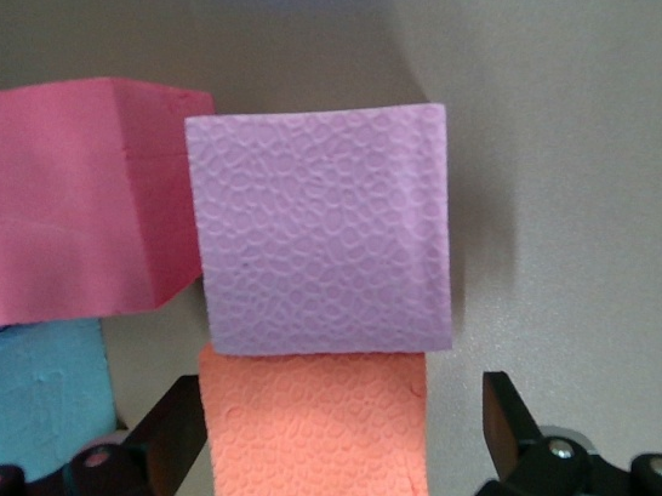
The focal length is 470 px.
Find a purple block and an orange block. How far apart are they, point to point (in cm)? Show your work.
Purple block: pixel (319, 229), depth: about 10.7 cm
Orange block: pixel (314, 423), depth: about 11.6 cm
Gap in the image plane: about 4.9 cm
Depth gap = 11.6 - 10.7 = 0.9 cm
Straight-line distance = sqrt(gap in the image plane^2 + depth gap^2) = sqrt(4.9^2 + 0.9^2) = 5.0 cm
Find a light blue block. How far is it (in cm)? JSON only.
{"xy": [39, 389], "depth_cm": 15.2}
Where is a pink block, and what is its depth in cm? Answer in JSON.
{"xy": [83, 200], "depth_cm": 11.2}
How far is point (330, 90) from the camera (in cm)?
16.4
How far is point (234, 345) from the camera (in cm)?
11.2
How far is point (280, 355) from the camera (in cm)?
11.5
